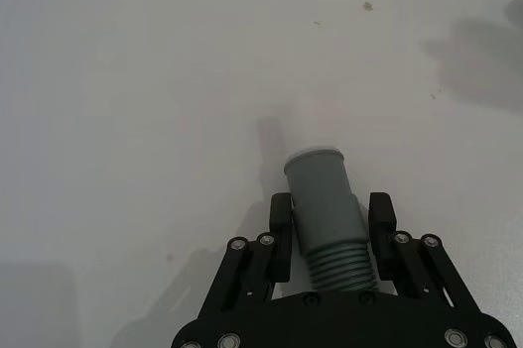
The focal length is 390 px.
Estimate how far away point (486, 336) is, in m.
0.096
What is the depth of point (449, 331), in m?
0.097
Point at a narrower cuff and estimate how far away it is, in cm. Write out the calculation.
Position in the image: (320, 185)
Endpoints: (297, 228), (361, 215)
Apparent size = √((361 - 297)² + (228 - 215)²) = 65 px
Real size ≈ 2.6 cm
Depth = focal length × real size / apparent size = 390 × 2.6 / 65 = 15.6 cm
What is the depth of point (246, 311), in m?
0.103
